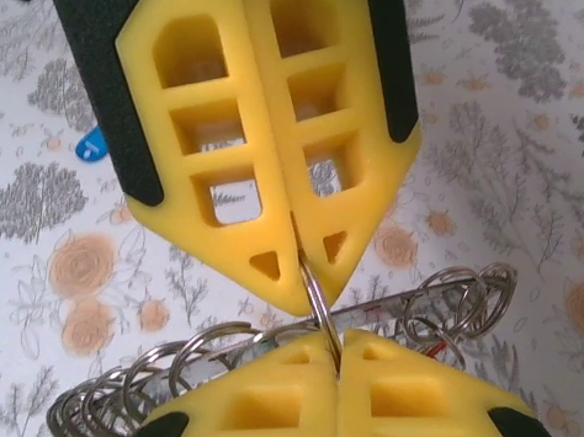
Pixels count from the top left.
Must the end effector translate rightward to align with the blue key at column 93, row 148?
no
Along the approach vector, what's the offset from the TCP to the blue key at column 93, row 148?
25 cm
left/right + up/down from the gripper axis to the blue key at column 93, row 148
17 cm to the left, 6 cm down
